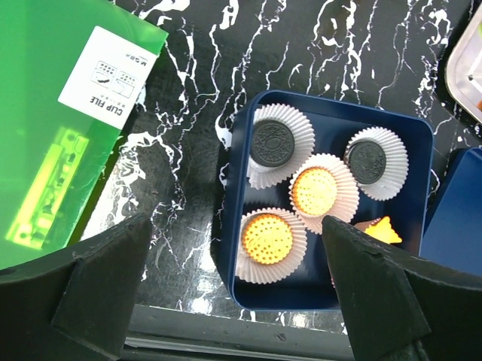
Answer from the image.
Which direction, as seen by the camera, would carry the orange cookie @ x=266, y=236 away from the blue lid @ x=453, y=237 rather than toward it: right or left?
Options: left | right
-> left
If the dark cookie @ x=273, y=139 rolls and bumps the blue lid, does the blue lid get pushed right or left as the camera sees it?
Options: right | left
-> right
